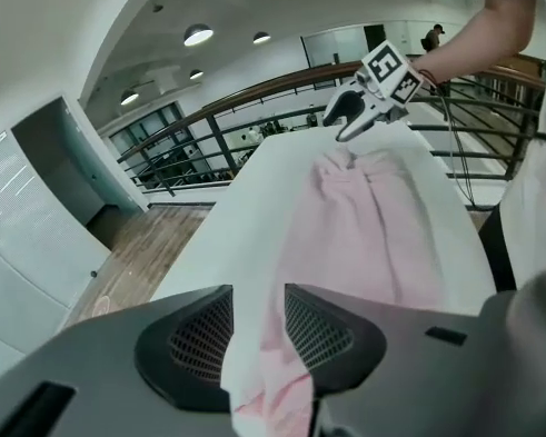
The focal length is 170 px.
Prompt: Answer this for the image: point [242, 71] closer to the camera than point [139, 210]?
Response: No.

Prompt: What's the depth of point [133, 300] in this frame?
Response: Approx. 1.24 m.

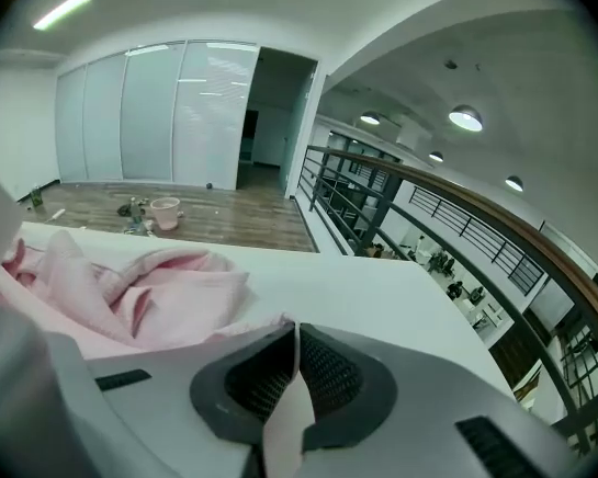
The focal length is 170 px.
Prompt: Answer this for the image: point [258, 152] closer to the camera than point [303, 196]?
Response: No.

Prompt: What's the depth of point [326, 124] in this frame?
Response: Approx. 4.89 m.

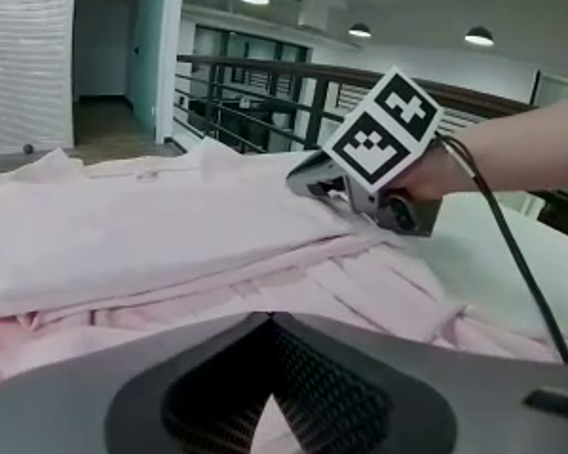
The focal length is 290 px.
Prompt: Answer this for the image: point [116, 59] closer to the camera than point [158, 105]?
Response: No.

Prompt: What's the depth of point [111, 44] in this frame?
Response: Approx. 4.07 m.

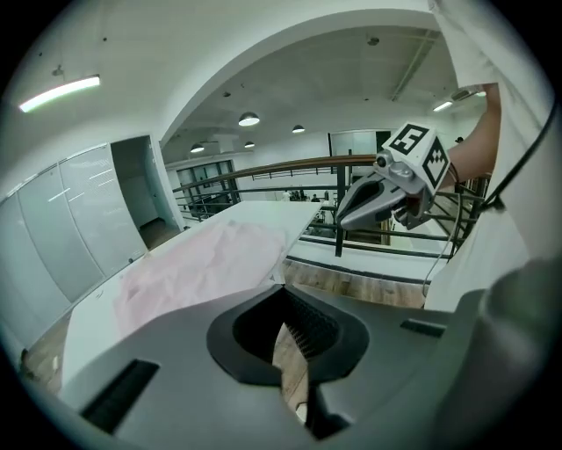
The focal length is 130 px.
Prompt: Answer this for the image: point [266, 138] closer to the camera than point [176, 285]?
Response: No.

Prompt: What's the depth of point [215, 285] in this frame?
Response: Approx. 0.26 m.

